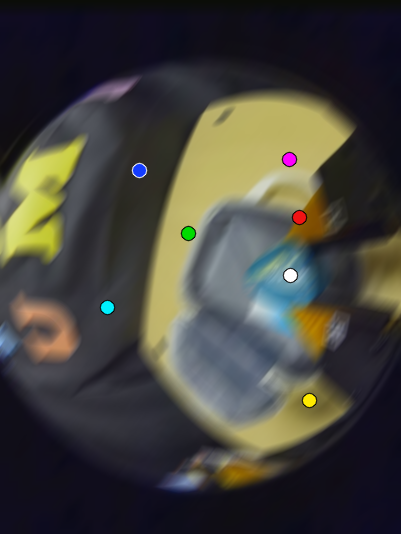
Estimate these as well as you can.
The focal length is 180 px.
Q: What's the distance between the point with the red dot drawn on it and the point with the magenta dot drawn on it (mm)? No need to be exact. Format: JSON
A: {"result_mm": 237}
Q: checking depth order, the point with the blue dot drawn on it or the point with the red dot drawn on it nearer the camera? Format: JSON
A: {"result": "point with the red dot drawn on it"}
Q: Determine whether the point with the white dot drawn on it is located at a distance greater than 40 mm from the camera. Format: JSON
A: {"result": true}
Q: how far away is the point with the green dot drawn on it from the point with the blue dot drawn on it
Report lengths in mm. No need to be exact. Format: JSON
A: {"result_mm": 266}
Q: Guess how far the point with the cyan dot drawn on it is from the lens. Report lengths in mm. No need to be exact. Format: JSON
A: {"result_mm": 557}
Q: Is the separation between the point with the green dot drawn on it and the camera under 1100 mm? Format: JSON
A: {"result": true}
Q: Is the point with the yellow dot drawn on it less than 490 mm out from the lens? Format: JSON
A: {"result": true}
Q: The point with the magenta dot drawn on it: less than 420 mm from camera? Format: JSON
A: {"result": true}
